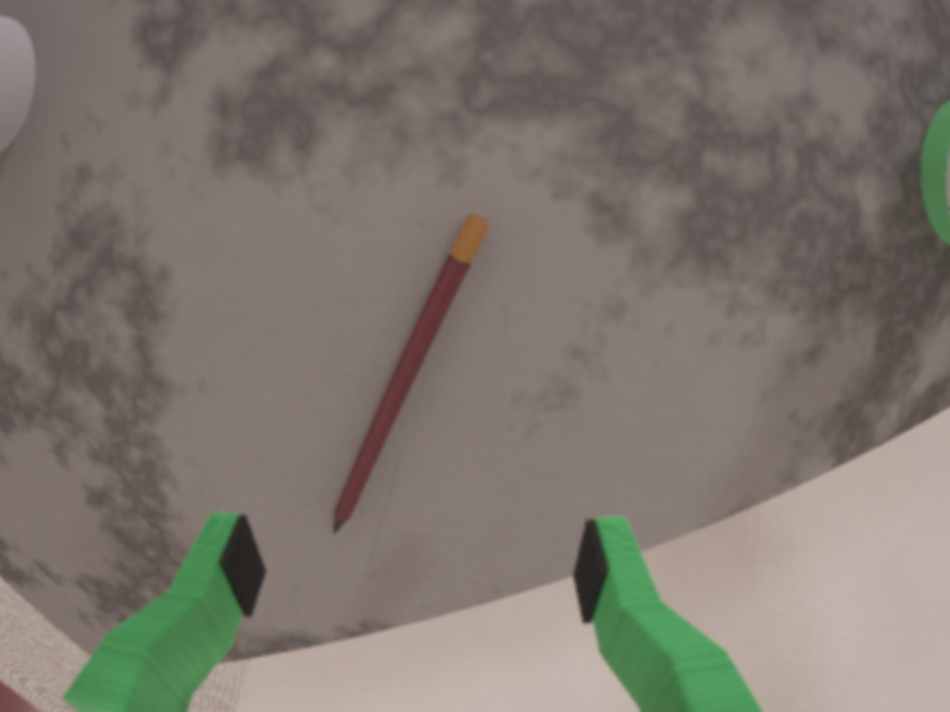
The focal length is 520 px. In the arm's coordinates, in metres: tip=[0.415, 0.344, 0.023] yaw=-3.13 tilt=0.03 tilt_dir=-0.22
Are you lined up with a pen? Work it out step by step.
Pen: at (412, 359)
Where the gripper would land: (433, 398)
Offset right in the picture ≈ -0.007 m
Offset up in the picture ≈ 0.020 m
Picture right, in the arm's axes = (cos(yaw), sin(yaw)) = (cos(-3.13), sin(-3.13)) = (-1.000, -0.012)
Picture up, in the arm's axes = (-sin(yaw), cos(yaw)) = (0.012, -1.000)
Move = offset right * picture right + offset up * picture up = -0.007 * (-1.000, -0.012) + 0.020 * (0.012, -1.000) = (0.007, -0.020) m
New position = tip + move = (0.415, 0.344) + (0.007, -0.020) = (0.422, 0.324) m
Distance to move = sqrt(0.007^2 + (-0.020)^2) = 0.021 m
Lined up (within 0.02 m)? 0.021 >= 0.02, so no
